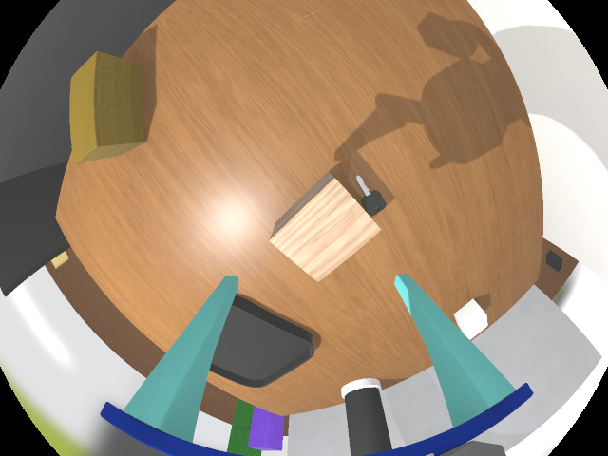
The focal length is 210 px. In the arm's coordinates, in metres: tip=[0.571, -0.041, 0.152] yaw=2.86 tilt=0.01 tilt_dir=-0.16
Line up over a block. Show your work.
Block: pixel (323, 228)
Going straight down, the gripper lands at: (313, 226)
Gap right in the picture ≈ 0.008 m
Gap up in the picture ≈ -0.002 m
Picture right, in the arm's axes = (cos(yaw), sin(yaw)) = (cos(2.86), sin(2.86)) = (-0.961, 0.278)
Picture up, in the arm's axes = (-sin(yaw), cos(yaw)) = (-0.278, -0.961)
Move = gap right · picture right + gap up · picture up = 0.008 · (-0.961, 0.278) + (-0.002) · (-0.278, -0.961) = (-0.007, 0.004) m
Target = tip + move = (0.571, -0.041) + (-0.007, 0.004) = (0.564, -0.037) m
Length of the move = √((-0.007)² + 0.004²) = 0.008 m
Lined up already (within 0.02 m)? 0.008 < 0.02, so yes
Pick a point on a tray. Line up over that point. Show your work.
Tray: pixel (258, 346)
Going straight down, the gripper lands at: (313, 226)
Gap right in the picture ≈ -0.081 m
Gap up in the picture ≈ -0.224 m
Picture right, in the arm's axes = (cos(yaw), sin(yaw)) = (cos(2.86), sin(2.86)) = (-0.961, 0.278)
Picture up, in the arm's axes = (-sin(yaw), cos(yaw)) = (-0.278, -0.961)
Move = gap right · picture right + gap up · picture up = -0.081 · (-0.961, 0.278) + (-0.224) · (-0.278, -0.961) = (0.140, 0.193) m
Target = tip + move = (0.571, -0.041) + (0.140, 0.193) = (0.711, 0.152) m
Length of the move = √(0.140² + 0.193²) = 0.238 m
Lined up already (within 0.02 m)? 0.238 ≥ 0.02, so no
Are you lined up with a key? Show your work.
Key: pixel (371, 199)
Going straight down, the gripper lands at: (313, 226)
Gap right in the picture ≈ 0.062 m
Gap up in the picture ≈ 0.014 m
Picture right, in the arm's axes = (cos(yaw), sin(yaw)) = (cos(2.86), sin(2.86)) = (-0.961, 0.278)
Picture up, in the arm's axes = (-sin(yaw), cos(yaw)) = (-0.278, -0.961)
Move = gap right · picture right + gap up · picture up = 0.062 · (-0.961, 0.278) + 0.014 · (-0.278, -0.961) = (-0.063, 0.004) m
Target = tip + move = (0.571, -0.041) + (-0.063, 0.004) = (0.508, -0.037) m
Length of the move = √((-0.063)² + 0.004²) = 0.063 m
Lined up (within 0.02 m)? 0.063 ≥ 0.02, so no
